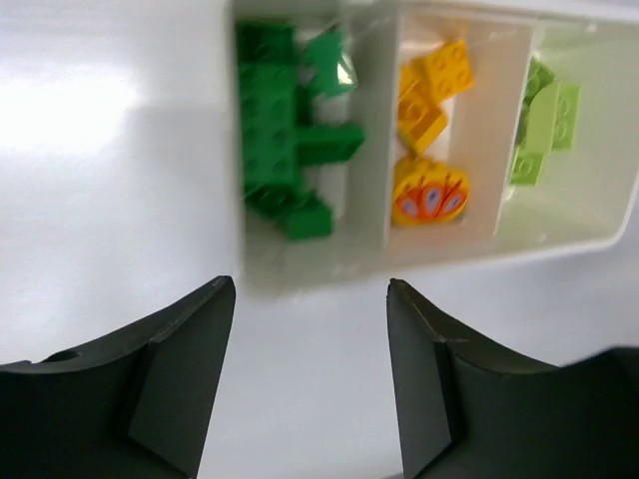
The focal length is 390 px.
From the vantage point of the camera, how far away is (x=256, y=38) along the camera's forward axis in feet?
0.684

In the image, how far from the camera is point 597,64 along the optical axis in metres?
0.262

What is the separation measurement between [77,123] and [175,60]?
65 millimetres

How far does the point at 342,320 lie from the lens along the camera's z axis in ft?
1.081

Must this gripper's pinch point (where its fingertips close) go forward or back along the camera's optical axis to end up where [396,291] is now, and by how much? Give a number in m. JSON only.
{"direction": "back", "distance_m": 0.023}

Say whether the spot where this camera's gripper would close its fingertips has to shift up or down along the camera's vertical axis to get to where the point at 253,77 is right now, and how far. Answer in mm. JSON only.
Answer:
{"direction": "up", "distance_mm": 103}

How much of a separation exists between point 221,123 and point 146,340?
0.607 ft

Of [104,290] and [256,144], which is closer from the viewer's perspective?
[256,144]

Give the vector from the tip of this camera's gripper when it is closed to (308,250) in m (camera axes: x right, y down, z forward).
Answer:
(-0.001, -0.012, 0.092)

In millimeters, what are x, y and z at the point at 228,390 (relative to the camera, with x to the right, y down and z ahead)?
(-74, 119, 316)

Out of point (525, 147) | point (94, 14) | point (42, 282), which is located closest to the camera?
point (94, 14)

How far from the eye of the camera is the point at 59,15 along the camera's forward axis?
198 millimetres

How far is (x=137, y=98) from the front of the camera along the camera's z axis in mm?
222

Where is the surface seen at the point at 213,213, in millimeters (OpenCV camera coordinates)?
(-71, -20, 260)

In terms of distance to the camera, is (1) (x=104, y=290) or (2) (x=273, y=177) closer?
(2) (x=273, y=177)

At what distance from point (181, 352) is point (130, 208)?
173 mm

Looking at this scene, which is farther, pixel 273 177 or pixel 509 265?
pixel 509 265

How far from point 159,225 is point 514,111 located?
0.758 ft

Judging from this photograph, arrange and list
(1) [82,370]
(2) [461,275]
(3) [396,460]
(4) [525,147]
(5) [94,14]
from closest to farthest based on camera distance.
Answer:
(1) [82,370] → (5) [94,14] → (4) [525,147] → (2) [461,275] → (3) [396,460]

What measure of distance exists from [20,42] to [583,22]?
0.300 meters

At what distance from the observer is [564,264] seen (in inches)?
15.78

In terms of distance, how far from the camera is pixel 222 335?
135 mm

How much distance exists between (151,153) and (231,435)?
0.242 m

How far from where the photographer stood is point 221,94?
23.6cm

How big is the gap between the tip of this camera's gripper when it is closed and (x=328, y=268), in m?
0.070

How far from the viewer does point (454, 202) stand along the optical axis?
277mm

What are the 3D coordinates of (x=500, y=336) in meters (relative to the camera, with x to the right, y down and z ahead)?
(0.189, 0.098, 0.407)
